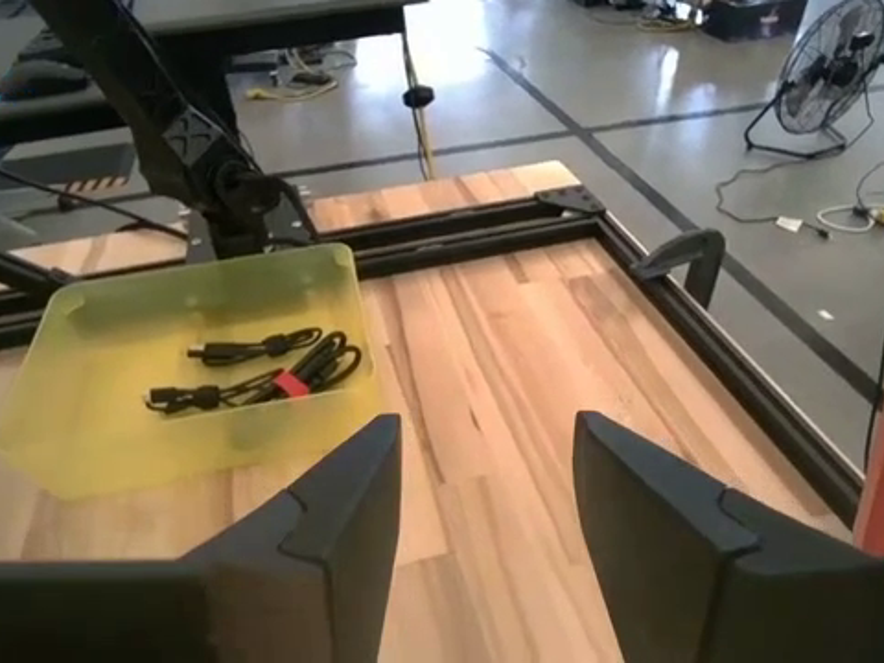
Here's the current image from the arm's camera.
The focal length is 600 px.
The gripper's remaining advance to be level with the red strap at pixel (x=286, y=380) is 324 mm.
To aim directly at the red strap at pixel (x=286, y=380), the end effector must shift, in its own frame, down.
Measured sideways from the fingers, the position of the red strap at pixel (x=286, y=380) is 127 mm to the left.
